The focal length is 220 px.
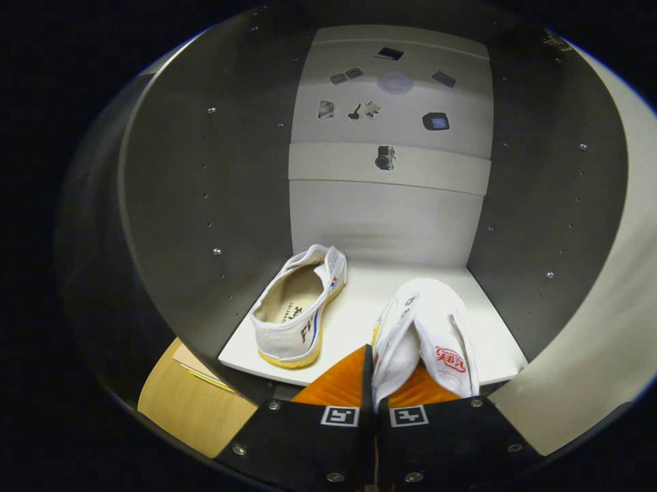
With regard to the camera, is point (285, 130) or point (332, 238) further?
point (332, 238)

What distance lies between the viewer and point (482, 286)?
0.931 feet

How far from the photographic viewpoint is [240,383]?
0.718 feet

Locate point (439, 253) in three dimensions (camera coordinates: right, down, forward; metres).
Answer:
(0.198, 0.014, 0.366)

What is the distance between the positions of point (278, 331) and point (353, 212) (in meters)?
0.260

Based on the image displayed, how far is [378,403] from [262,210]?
0.280 meters

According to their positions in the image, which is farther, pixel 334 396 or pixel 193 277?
pixel 193 277

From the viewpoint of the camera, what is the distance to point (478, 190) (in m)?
0.298

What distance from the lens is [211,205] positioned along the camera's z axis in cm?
19.0

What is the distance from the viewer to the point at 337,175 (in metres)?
0.347

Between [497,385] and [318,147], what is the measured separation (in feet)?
1.485

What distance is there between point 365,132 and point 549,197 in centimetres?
28.0

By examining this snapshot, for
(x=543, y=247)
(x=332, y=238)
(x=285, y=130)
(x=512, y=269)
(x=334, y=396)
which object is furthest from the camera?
(x=332, y=238)

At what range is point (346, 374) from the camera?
0.098 metres

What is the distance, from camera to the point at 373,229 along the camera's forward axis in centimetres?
37.6

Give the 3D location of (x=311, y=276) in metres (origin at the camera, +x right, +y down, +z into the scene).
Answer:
(-0.023, 0.044, 0.282)

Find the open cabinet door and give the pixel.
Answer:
(632, 287)

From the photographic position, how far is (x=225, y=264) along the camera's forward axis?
0.725ft

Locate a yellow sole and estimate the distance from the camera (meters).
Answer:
[305,361], 0.178 meters
